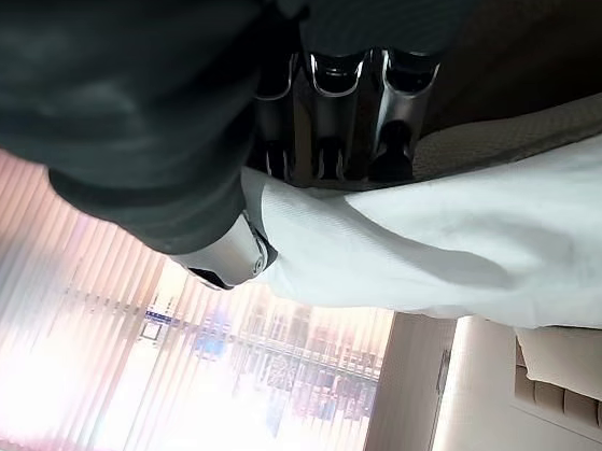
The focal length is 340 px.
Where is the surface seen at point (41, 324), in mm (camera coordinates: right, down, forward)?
(-1154, 440, 1432)

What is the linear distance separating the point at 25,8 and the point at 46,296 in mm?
1786

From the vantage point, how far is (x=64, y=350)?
4.670 ft

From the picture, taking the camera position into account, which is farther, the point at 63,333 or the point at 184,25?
the point at 63,333

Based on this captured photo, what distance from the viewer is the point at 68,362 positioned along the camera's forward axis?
141.6cm

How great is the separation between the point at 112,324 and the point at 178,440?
593 millimetres

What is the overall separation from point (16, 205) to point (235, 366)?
1253mm

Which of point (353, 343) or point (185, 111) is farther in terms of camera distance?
point (353, 343)

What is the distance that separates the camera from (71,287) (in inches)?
58.24

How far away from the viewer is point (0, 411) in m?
1.34

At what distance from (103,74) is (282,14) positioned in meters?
0.06

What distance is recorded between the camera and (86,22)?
0.283 ft

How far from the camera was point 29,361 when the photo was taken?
4.580 feet

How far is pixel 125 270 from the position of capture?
1.53 metres

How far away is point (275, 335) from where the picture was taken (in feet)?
5.10

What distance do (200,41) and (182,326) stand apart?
1.58 meters

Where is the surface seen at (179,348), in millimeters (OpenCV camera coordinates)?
(-555, 560, 1487)

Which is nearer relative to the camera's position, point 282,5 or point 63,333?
point 282,5

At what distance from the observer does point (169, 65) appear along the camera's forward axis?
101 millimetres

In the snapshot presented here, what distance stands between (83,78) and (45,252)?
5.884 ft

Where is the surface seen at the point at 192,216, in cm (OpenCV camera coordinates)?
(-4.5, -0.3, 13.8)
